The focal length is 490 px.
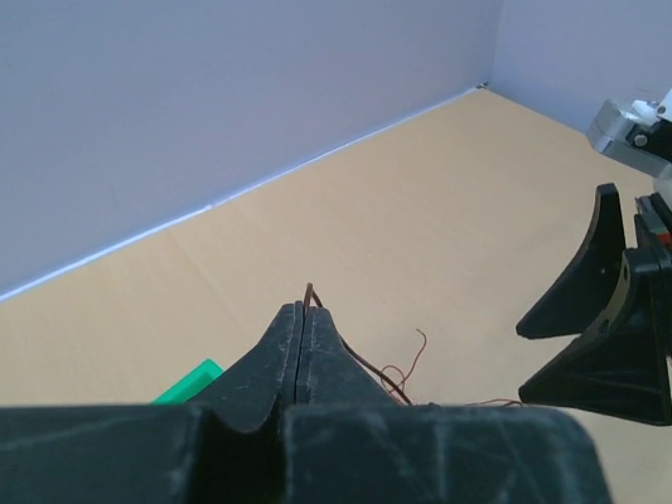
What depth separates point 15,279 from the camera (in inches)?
22.27

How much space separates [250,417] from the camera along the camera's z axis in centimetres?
6.8

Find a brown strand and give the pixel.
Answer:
(362, 362)

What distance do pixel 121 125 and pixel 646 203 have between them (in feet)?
1.646

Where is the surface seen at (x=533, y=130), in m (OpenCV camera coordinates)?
(0.306, -0.188, 0.769)

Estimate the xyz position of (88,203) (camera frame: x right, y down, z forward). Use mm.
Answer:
(-290, -57, 571)

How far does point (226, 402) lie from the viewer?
0.077m

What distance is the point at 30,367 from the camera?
48.8 centimetres

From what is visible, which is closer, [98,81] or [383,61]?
[98,81]

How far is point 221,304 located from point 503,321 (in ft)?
0.985

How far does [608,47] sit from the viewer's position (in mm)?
694

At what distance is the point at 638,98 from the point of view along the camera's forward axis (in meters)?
0.692

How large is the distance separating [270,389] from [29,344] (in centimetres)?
53.2

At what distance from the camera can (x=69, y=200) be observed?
55.5 cm

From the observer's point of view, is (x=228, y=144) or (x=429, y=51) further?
(x=429, y=51)

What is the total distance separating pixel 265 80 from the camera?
620 millimetres

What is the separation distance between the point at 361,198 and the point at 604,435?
15.26 inches
